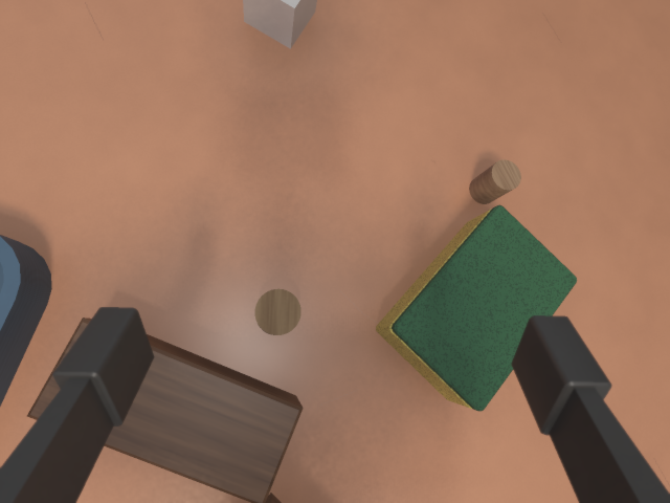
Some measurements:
What's the length of the vector from the sponge at (476, 307) to the surface at (398, 64) in millimetres? -> 160 mm
Where along the depth axis is the cylinder at (277, 311), counting from the camera in millimetres? -> 192 mm
What's the range from the camera to the sponge at (476, 307) in millimetres? -> 197 mm
